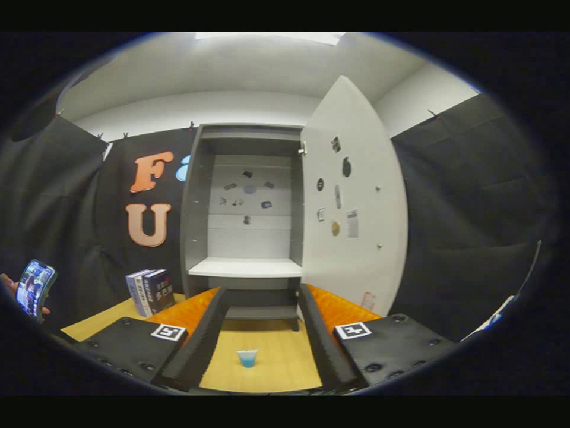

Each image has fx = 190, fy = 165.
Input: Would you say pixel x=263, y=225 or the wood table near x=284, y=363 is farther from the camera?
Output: Pixel x=263, y=225
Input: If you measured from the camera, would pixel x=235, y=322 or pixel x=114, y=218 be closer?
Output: Pixel x=235, y=322
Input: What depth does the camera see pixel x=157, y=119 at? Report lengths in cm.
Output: Roughly 132.8 cm
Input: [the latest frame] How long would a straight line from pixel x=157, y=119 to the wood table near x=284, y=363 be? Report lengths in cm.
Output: Roughly 216.9 cm
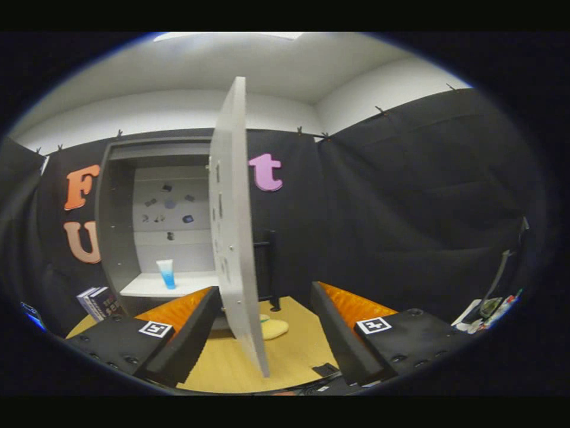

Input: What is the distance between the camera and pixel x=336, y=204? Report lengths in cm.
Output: Roughly 123.0 cm
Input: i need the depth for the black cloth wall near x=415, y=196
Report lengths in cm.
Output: Roughly 82.5 cm
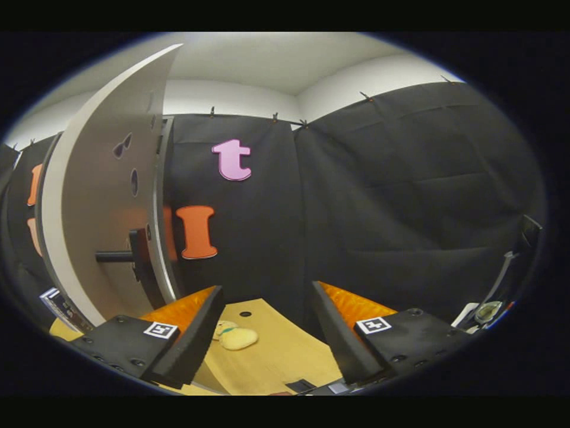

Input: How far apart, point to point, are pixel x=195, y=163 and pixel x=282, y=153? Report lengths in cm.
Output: Roughly 51.0 cm
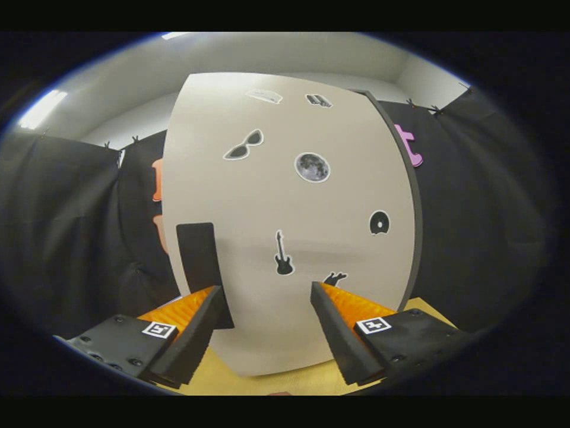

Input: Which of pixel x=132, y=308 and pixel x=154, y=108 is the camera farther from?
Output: Pixel x=154, y=108
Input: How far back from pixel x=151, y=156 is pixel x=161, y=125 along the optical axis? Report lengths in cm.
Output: Roughly 36.6 cm
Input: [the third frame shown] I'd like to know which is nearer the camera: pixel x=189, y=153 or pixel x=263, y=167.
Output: Pixel x=189, y=153
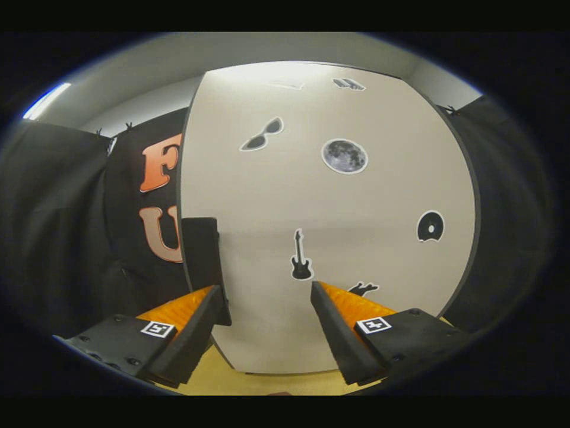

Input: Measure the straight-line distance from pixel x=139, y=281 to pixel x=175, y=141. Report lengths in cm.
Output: Roughly 82.9 cm
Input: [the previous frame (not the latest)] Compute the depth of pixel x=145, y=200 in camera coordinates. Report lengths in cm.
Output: Roughly 84.5 cm
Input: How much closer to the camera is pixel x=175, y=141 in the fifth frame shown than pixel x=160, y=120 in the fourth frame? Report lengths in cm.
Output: 48.7 cm
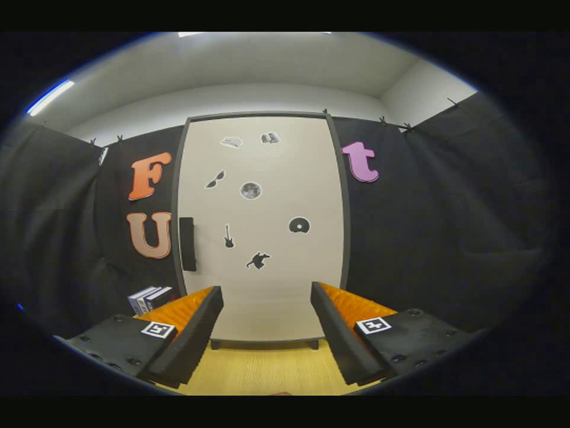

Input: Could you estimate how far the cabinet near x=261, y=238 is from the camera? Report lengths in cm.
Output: Roughly 44.8 cm
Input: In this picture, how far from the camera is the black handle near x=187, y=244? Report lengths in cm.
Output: Roughly 41.8 cm
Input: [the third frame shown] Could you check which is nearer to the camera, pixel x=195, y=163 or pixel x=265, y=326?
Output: Pixel x=265, y=326
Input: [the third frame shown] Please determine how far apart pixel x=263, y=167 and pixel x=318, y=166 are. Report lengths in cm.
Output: Roughly 32.3 cm
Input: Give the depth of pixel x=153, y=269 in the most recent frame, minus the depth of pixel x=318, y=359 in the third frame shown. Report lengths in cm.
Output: 31.2 cm
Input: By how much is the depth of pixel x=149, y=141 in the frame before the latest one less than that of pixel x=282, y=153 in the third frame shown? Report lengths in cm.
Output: 35.5 cm
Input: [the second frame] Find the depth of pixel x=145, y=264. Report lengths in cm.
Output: Roughly 65.6 cm
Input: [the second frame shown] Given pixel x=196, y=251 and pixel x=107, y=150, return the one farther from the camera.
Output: Pixel x=196, y=251
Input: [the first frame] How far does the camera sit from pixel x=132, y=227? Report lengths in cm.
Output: Roughly 85.3 cm
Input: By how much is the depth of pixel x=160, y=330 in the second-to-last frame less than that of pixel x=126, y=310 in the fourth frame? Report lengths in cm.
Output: 67.2 cm
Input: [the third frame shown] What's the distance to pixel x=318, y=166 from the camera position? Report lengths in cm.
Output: Roughly 110.0 cm
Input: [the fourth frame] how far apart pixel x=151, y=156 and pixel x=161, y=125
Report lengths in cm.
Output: Roughly 67.2 cm
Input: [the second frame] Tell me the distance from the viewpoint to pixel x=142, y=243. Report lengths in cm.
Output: Roughly 65.0 cm
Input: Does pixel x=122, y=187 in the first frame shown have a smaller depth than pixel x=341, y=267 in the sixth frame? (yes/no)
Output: No
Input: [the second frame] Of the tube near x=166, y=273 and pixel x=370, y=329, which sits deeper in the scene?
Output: The tube near x=166, y=273
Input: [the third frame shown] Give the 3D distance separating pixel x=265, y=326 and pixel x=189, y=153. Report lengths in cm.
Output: Roughly 101.3 cm
